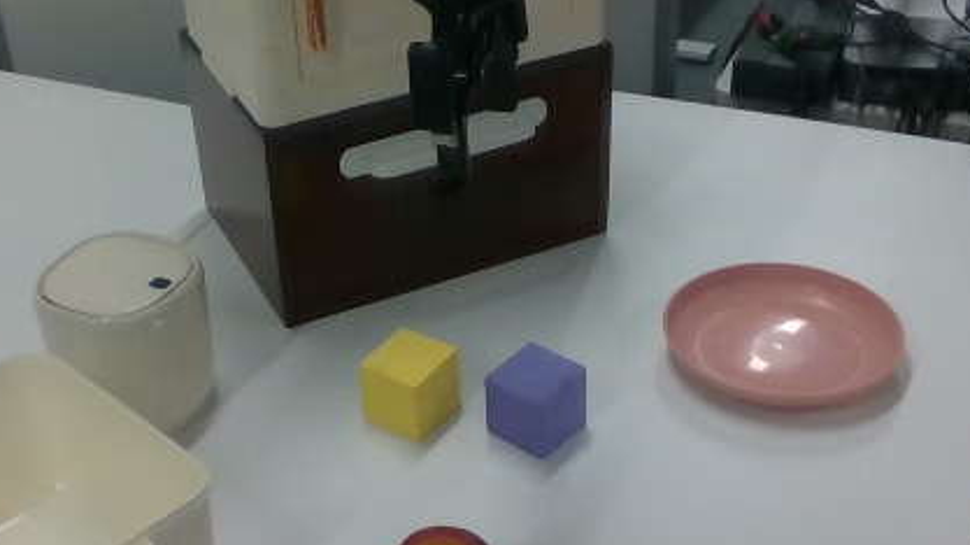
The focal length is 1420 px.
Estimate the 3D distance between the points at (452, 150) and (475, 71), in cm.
5.5
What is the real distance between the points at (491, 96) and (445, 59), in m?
0.14
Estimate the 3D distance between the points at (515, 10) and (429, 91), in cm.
13.1
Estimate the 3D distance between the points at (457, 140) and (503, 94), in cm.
9.7
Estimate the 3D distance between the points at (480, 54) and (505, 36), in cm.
4.6
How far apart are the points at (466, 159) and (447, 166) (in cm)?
1.3
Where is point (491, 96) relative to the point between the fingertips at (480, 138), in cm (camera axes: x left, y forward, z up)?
-1.2, 3.0, 3.3
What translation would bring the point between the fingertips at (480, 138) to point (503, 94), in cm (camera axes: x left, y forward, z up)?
-1.9, 2.4, 3.4
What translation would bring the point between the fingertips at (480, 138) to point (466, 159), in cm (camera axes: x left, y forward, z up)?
1.4, -4.6, -1.7
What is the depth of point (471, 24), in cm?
93.8
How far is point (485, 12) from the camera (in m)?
0.96
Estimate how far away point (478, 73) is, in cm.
94.4
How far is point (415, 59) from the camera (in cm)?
91.3
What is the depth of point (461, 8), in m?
0.92
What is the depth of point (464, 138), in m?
0.95
